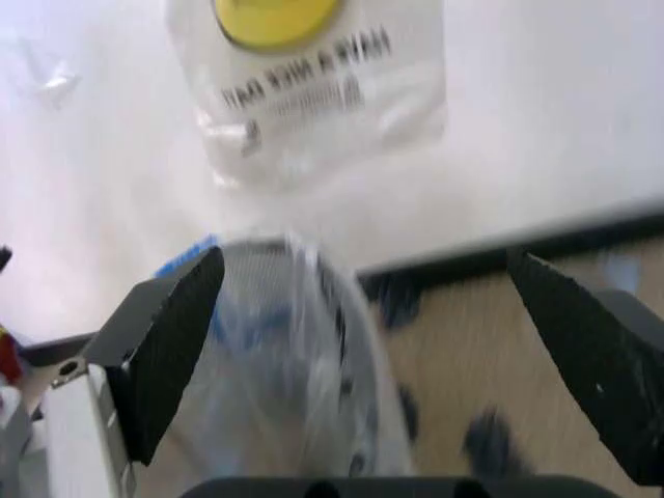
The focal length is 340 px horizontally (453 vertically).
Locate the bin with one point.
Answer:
(291, 343)

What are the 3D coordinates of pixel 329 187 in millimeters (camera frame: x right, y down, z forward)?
(2, -69, 472)

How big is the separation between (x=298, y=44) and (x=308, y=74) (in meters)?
0.029

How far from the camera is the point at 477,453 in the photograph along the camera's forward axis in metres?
0.396

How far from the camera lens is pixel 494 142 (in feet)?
1.393

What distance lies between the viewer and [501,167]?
44.0cm

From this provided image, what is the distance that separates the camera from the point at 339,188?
1.546ft

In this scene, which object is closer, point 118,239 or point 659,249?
point 659,249

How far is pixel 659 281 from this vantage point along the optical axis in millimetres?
440

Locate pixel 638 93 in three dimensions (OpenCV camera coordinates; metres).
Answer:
(0.357, -0.138, 0.383)

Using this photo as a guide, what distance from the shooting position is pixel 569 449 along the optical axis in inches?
14.53

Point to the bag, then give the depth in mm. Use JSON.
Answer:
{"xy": [311, 84], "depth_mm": 397}

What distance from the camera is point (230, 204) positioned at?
49.7 centimetres

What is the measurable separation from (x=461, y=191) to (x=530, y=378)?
0.201m

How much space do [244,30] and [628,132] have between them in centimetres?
46.1

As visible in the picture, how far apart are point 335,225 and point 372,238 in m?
0.058

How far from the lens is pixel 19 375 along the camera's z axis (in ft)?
2.390

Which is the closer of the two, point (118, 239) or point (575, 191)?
point (575, 191)

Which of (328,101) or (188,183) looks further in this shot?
(188,183)
